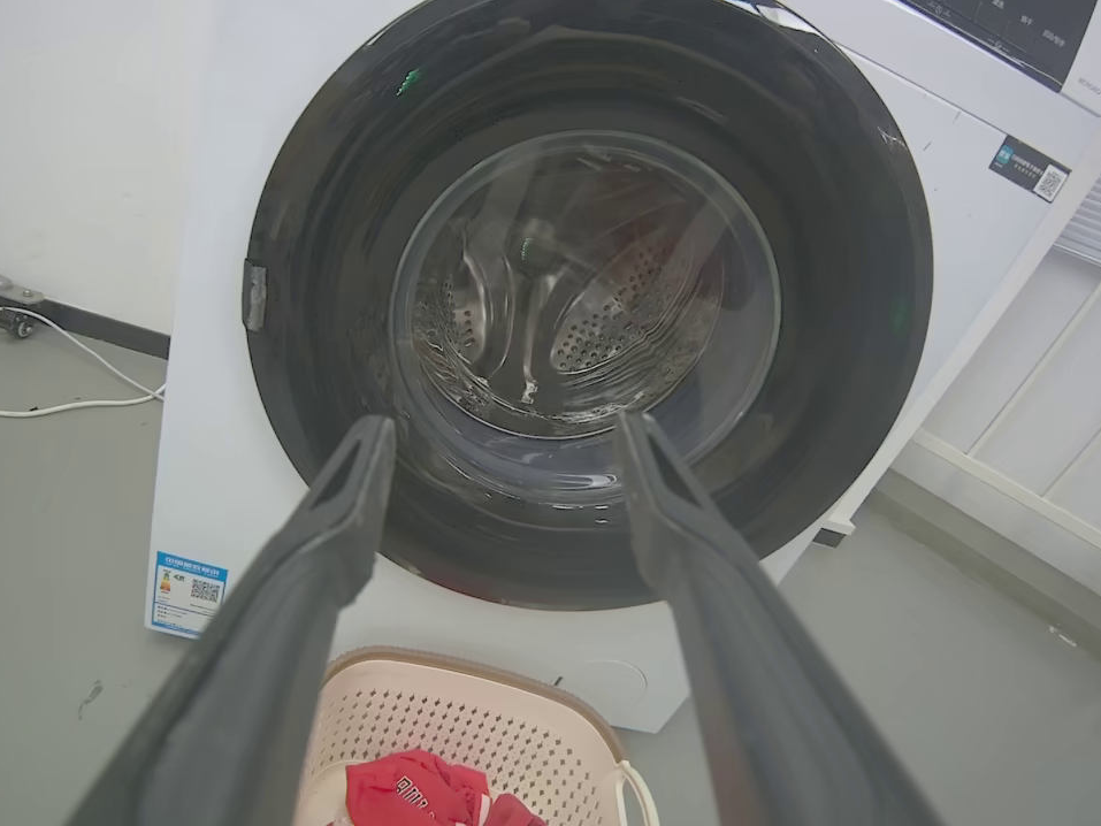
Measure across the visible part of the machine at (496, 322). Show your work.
Physical size ≈ 62.0 cm
Opposite edges: (178, 289), (941, 370)
Apparent size = √((941 - 178)² + (370 - 289)²) = 767 px
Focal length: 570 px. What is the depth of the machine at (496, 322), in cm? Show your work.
Depth = focal length · physical size / apparent size = 570 · 62.0 / 767 = 46.1 cm
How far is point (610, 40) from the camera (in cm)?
33.8
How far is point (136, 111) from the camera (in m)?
0.884
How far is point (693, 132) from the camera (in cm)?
37.2
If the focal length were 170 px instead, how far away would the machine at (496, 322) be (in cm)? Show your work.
Depth = focal length · physical size / apparent size = 170 · 62.0 / 767 = 13.7 cm
